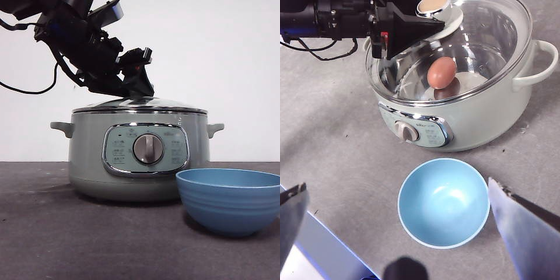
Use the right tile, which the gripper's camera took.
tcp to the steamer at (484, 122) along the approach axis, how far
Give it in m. 0.223 meters
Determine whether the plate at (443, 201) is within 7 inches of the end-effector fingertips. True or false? false
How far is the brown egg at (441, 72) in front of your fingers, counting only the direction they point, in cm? 31.5 centimeters
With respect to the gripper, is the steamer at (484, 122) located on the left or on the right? right
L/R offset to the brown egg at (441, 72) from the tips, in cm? 6.6 centimeters to the right
